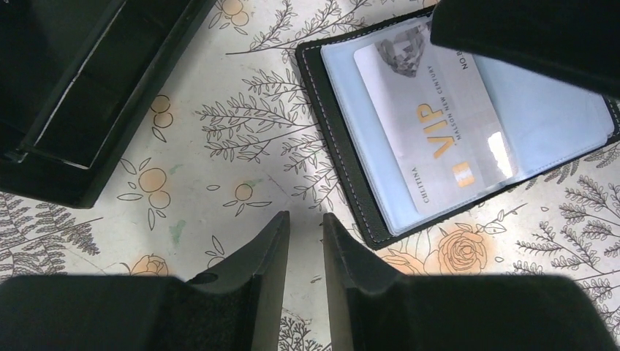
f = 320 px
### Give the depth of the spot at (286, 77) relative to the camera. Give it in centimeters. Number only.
15.7

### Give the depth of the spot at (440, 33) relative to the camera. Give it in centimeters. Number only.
10.3

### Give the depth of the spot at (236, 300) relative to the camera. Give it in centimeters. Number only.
4.9

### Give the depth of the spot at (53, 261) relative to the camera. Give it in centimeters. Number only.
14.0

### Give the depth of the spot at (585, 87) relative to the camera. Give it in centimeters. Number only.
7.2

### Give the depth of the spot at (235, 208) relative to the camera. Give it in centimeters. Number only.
15.0

